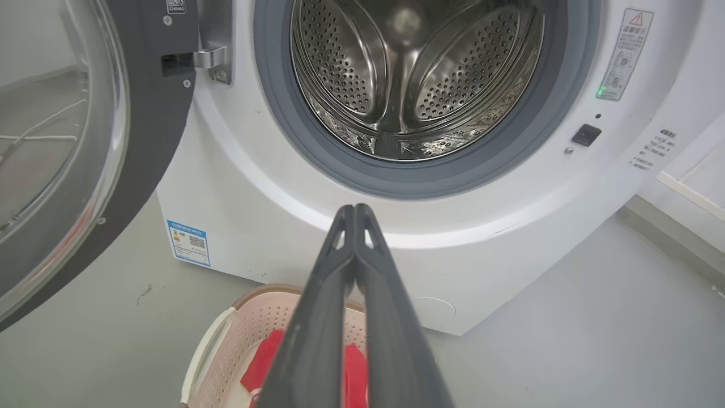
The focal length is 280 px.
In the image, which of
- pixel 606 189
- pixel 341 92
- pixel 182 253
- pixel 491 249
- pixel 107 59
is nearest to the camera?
pixel 107 59

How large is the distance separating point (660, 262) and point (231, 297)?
1.618m

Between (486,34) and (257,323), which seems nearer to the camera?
(257,323)

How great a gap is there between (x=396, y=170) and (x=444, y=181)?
0.254ft

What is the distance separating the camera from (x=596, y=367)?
2.125 feet

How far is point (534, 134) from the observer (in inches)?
12.33

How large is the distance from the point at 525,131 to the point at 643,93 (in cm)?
11.3

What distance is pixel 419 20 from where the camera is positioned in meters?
0.579

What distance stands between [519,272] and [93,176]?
1.686 ft

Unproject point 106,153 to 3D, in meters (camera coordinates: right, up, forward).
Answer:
(-0.154, 0.026, 0.164)

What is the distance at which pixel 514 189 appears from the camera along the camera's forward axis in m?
0.365

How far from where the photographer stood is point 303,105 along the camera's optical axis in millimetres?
385

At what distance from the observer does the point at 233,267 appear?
1.732ft

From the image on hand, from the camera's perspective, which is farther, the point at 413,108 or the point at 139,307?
the point at 413,108

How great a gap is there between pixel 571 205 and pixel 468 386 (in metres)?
0.417

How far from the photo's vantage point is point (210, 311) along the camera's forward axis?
51.5 centimetres

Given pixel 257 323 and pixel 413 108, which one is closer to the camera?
pixel 257 323

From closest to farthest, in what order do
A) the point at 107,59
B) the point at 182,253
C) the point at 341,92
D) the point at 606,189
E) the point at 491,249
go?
the point at 107,59 < the point at 606,189 < the point at 491,249 < the point at 182,253 < the point at 341,92

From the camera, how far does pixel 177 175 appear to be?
39.7 centimetres

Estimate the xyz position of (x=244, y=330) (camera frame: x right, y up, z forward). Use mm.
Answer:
(-181, -209, 432)

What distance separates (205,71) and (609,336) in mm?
1098

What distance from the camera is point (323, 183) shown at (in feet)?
1.307

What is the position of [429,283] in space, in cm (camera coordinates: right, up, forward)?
(11.9, -15.1, 48.2)
